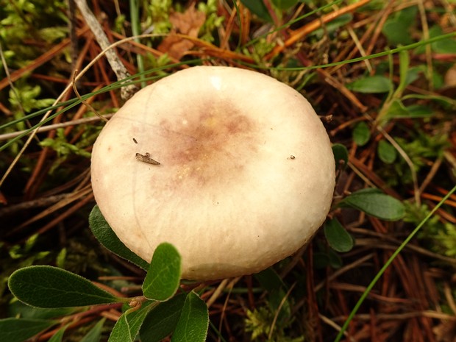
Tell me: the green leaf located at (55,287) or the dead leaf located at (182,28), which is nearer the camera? The green leaf
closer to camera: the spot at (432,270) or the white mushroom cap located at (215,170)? The white mushroom cap located at (215,170)
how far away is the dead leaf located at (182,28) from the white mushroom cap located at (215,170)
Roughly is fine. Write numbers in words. Sixty-eight millimetres
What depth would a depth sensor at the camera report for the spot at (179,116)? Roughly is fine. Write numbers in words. One hundred twenty-nine millimetres
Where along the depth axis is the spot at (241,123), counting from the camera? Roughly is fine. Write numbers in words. One hundred twenty-seven millimetres
